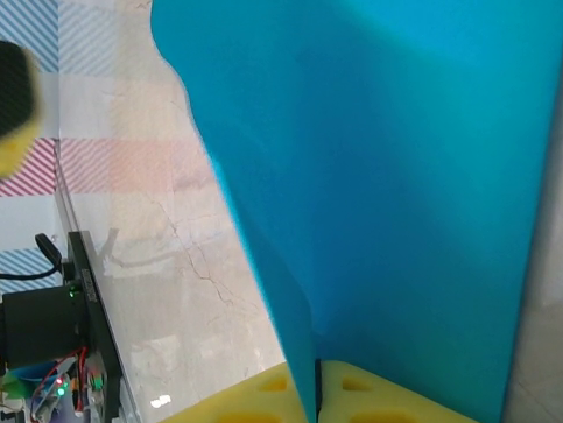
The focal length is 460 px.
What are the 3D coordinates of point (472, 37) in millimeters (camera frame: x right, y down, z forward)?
(27, -25, 64)

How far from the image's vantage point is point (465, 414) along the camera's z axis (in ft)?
0.230

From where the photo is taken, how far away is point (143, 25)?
222mm

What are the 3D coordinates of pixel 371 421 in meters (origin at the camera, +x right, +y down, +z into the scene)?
(0.014, 0.032, 0.069)

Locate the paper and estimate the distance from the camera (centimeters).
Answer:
(408,166), 7.6 centimeters

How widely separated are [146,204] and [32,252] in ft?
1.762

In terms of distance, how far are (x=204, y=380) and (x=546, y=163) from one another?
157 mm

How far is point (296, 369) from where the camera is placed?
0.243 feet

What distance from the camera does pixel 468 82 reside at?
0.065m

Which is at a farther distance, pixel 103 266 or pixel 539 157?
pixel 103 266

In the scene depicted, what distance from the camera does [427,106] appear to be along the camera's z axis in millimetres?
71

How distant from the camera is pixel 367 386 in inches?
3.02

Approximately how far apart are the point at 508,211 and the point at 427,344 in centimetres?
2.8

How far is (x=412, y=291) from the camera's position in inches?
3.07

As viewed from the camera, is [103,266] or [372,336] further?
[103,266]

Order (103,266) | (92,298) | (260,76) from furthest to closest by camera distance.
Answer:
(92,298)
(103,266)
(260,76)

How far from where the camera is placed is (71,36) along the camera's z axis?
42.3 centimetres

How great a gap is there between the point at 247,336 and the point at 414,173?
89mm
